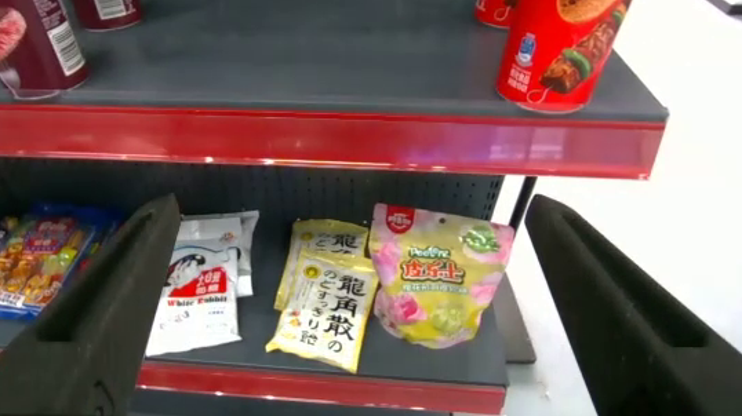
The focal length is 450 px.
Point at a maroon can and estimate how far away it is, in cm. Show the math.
Pixel: (106, 6)
Endpoints: (73, 4), (139, 4)
Span in pixels = 139 - 73 = 66 px
True span ≈ 6.1 cm
Depth = focal length · true span / span in pixels = 450 · 6.1 / 66 = 41.6 cm
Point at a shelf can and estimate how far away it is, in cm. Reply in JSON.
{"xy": [490, 11], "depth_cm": 41.6}
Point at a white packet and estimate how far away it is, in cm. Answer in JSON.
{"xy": [196, 314], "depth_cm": 66.9}
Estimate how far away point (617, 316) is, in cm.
8.7
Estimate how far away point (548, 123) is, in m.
0.31
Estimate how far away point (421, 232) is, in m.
0.57
